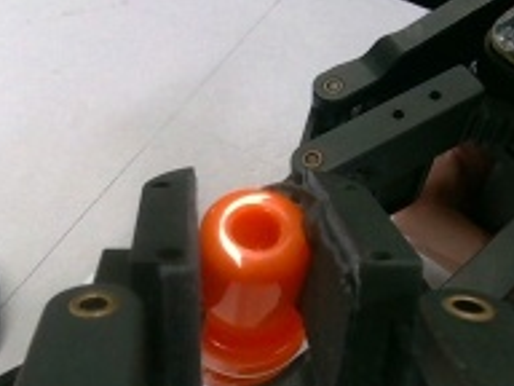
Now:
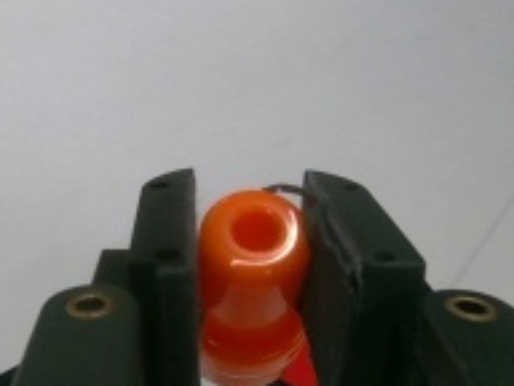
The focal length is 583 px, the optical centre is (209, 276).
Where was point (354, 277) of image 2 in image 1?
on the gripper
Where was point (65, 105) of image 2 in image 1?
out of view
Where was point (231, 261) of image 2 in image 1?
moved
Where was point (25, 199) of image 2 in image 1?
out of view
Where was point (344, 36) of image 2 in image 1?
out of view
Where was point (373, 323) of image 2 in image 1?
on the gripper
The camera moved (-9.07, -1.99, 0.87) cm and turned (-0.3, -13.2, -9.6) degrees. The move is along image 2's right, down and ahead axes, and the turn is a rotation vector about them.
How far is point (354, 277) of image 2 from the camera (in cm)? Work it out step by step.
Match in image 1: it moves with the camera, so can't triangulate
Depth by eye ≈ 8.2 cm
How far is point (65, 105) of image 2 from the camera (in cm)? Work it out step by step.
Match in image 1: out of view, so can't triangulate
Depth by eye ≈ 23.3 cm
